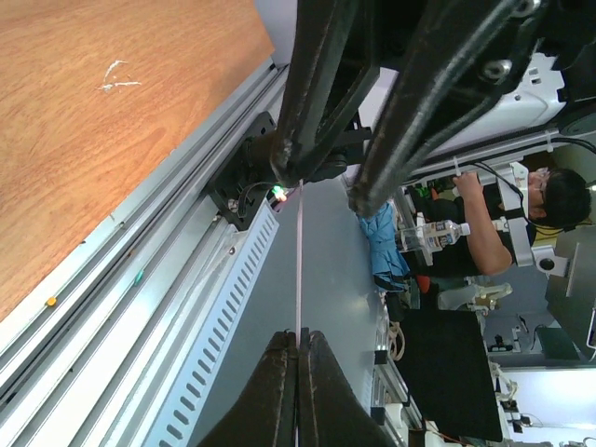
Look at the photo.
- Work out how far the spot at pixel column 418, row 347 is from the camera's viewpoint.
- Somewhere near 55 in.
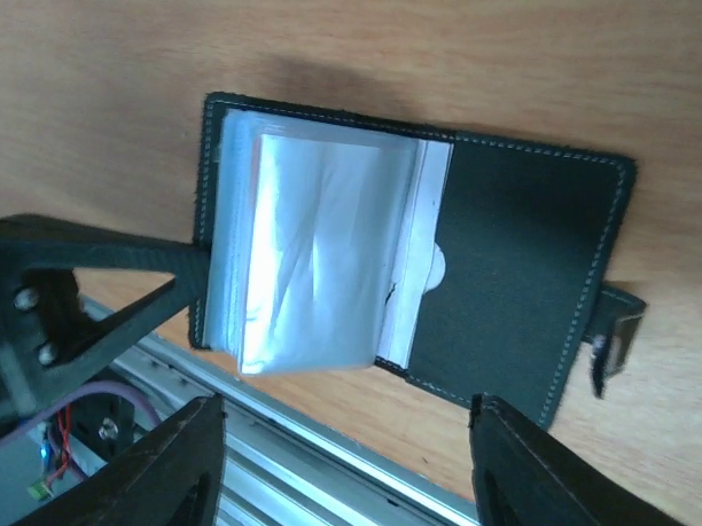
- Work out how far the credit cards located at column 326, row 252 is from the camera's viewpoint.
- Somewhere near 7 in.
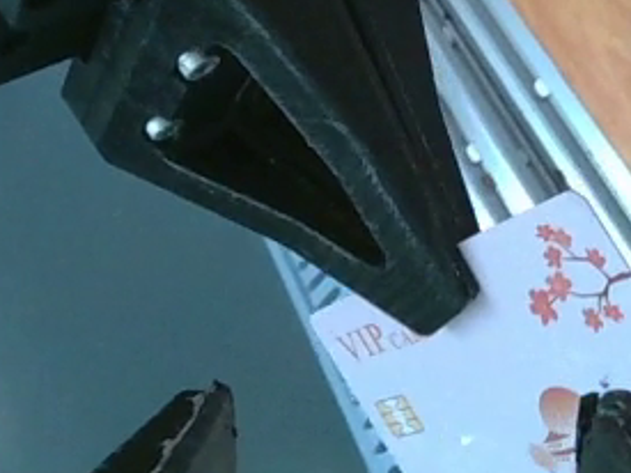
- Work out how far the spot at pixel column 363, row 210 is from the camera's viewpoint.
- Somewhere near 6 in.
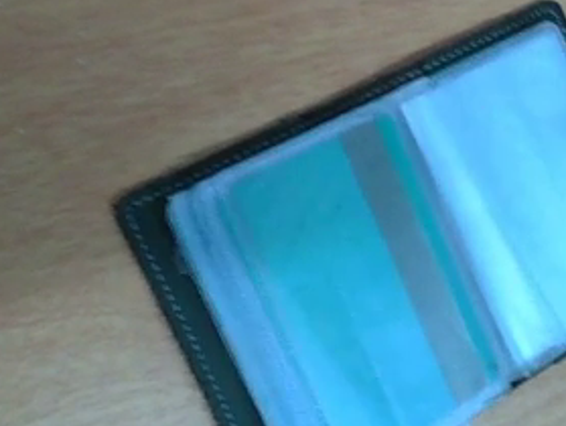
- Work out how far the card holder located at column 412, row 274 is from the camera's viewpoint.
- Somewhere near 9 in.
